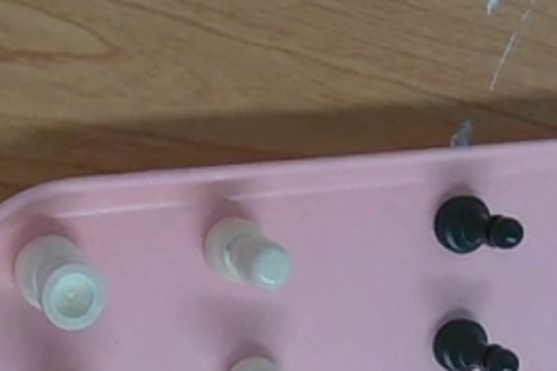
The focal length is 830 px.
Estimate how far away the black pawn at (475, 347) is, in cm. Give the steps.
Actual size ≈ 2.1 cm
Edge pixels: (434, 343), (514, 352)
Apparent size = √((514 − 434)² + (352 − 343)²) = 81 px
Distance = focal length × actual size ÷ apparent size = 830 × 2.1 ÷ 81 = 21.5 cm
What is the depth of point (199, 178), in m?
0.19
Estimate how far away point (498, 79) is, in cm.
22.3
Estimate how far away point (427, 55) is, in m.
0.21
